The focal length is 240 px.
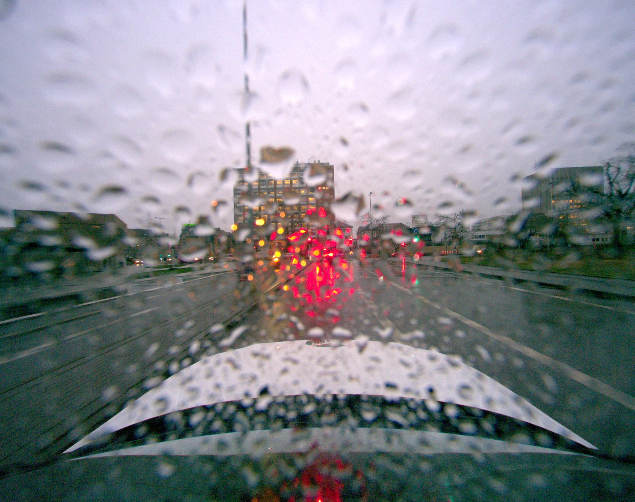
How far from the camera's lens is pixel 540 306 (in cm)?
628

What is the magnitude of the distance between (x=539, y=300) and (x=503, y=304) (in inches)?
58.7

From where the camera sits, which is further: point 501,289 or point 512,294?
point 501,289

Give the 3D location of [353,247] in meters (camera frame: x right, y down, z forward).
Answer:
(4.59, -0.23, 34.70)

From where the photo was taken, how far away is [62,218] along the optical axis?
30.6 meters

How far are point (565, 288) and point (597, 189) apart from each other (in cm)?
2717

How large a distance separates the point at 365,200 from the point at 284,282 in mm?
28881

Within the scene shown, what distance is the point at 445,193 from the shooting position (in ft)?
83.1

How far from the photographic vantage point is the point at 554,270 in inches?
495

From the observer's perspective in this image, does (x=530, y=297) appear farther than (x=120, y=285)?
No

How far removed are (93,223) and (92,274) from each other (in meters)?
15.4

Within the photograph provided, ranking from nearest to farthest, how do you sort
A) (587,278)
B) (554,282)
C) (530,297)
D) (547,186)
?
(530,297), (554,282), (587,278), (547,186)

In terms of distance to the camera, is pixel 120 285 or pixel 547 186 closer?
pixel 120 285

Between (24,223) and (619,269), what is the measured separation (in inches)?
2097

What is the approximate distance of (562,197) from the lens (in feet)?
88.5

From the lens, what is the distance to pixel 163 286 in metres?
12.0

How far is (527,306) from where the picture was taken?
20.7ft

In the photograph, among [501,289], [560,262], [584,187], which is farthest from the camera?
[584,187]

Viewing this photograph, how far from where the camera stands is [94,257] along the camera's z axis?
25.5 meters

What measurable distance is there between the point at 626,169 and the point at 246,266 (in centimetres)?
3763

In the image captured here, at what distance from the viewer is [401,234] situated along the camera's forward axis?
1078 inches

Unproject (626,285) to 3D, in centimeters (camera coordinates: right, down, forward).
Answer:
(1059, 124, 826)

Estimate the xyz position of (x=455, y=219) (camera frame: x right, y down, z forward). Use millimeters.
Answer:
(14174, -3187, 25258)
